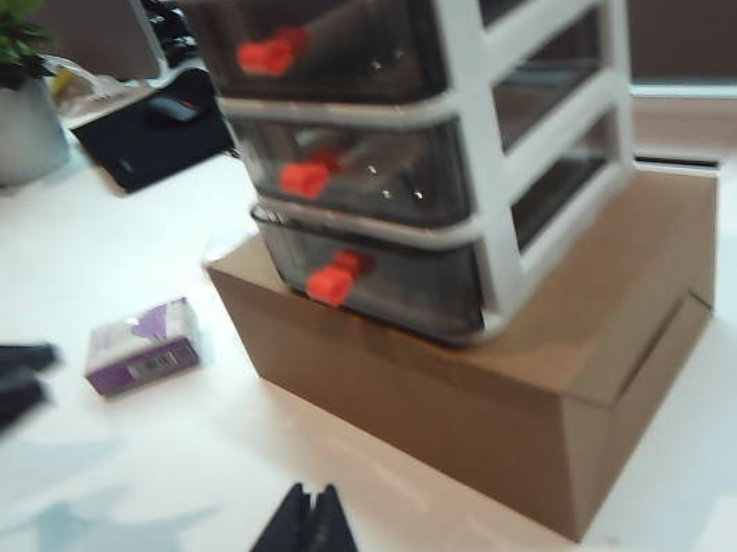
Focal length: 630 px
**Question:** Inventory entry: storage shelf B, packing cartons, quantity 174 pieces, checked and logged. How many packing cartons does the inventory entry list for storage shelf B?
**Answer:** The entry lists 174 pieces.

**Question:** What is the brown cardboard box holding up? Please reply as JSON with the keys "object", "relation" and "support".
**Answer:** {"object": "drawer unit", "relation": "on", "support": "brown cardboard box"}

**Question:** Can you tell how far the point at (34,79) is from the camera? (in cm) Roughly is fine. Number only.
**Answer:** 90

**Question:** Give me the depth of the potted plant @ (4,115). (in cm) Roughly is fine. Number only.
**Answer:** 88

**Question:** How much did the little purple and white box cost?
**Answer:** The photo can't tell me that.

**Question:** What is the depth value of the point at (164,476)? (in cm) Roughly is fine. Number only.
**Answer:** 38

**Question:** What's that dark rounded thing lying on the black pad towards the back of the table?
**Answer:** It looks like a computer mouse.

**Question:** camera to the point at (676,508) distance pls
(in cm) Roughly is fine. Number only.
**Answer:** 28

